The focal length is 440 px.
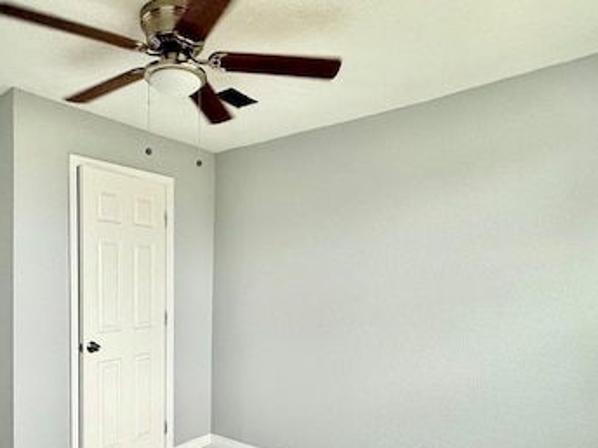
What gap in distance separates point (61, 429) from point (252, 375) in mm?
1389

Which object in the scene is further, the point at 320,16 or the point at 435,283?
the point at 435,283

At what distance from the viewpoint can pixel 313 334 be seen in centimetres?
296

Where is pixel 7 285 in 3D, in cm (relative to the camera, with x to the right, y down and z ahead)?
(-160, 33, 218)

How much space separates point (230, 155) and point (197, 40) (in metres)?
2.03

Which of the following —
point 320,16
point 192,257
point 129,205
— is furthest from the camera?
point 192,257

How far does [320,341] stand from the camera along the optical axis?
2.93m

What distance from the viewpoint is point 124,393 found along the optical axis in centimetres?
264

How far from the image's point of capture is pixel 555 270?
2336mm

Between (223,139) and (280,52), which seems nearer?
(280,52)

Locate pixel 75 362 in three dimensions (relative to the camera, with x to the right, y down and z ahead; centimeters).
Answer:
(-134, 82, 238)

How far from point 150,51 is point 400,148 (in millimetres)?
1655

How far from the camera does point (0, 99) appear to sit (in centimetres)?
236

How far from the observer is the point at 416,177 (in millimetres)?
2750

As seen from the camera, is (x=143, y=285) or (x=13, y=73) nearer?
(x=13, y=73)

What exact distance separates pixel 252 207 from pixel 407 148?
3.74 ft

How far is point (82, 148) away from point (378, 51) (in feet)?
5.58

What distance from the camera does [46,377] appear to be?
2.22m

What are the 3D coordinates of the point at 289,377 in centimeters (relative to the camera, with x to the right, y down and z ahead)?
(-8, 108, 302)

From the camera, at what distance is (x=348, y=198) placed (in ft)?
9.70

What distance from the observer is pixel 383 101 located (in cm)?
277

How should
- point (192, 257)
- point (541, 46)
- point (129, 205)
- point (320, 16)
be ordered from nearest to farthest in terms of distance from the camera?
point (320, 16)
point (541, 46)
point (129, 205)
point (192, 257)

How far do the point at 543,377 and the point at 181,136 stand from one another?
8.48 feet
